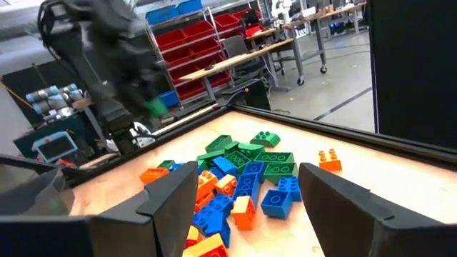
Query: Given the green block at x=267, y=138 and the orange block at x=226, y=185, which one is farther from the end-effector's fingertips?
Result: the green block
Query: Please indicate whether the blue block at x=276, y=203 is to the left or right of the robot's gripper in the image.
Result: right
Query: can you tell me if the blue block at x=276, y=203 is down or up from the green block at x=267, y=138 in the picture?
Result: down
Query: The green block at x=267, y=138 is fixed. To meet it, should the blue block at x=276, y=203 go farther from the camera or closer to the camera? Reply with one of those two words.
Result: farther
